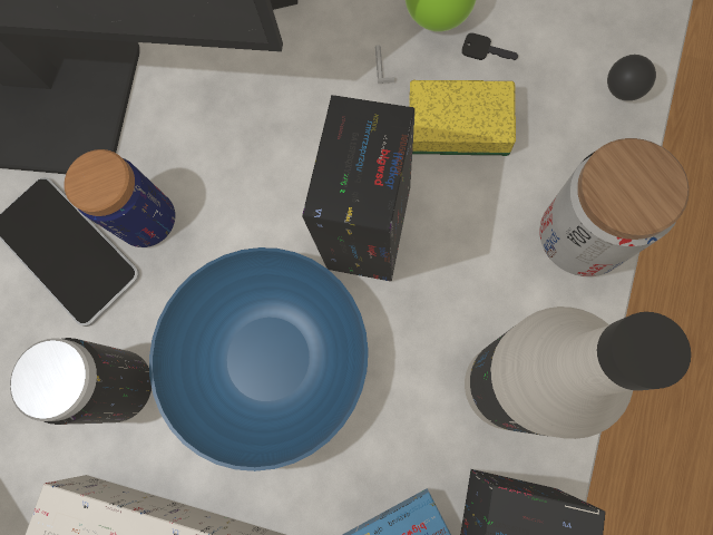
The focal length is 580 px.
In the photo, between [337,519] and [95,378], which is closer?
[95,378]

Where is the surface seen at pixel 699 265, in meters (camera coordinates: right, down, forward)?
(0.780, -0.004, 1.316)

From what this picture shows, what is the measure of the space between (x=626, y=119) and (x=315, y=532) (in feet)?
1.594

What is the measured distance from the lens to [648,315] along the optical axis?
228mm

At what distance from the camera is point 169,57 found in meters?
0.624

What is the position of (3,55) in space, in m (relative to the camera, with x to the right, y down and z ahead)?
(-0.339, -0.204, 0.556)

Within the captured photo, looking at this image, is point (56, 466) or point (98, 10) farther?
point (56, 466)

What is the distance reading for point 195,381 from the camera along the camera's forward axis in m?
0.522

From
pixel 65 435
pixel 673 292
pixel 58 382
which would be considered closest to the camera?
pixel 58 382

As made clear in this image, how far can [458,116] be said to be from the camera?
1.804ft

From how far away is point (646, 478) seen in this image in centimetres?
121.4

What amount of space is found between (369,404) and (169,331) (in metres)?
0.190

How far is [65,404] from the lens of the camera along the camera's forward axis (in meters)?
0.422

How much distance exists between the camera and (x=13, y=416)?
539 mm

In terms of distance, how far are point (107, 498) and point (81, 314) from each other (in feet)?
0.580

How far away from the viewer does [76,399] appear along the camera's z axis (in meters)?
0.422

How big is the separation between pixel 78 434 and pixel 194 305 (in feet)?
0.524
